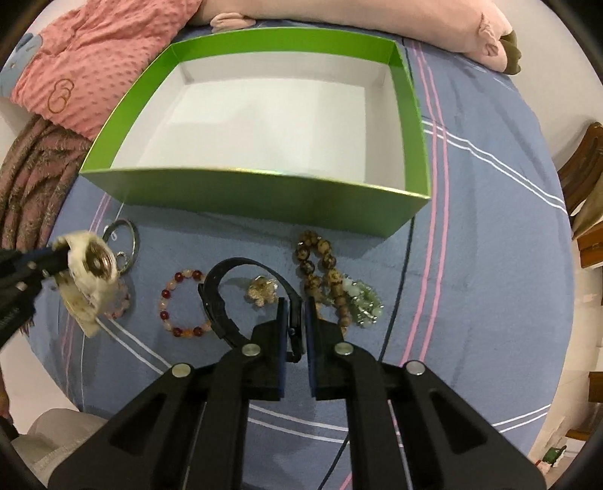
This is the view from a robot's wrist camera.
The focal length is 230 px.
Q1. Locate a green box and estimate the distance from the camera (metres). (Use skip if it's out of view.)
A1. x=264, y=196, 0.14 metres

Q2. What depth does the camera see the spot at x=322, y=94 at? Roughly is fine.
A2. 0.21 metres

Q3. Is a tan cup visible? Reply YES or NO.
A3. NO

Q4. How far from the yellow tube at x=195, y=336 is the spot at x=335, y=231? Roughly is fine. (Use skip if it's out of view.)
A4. skip

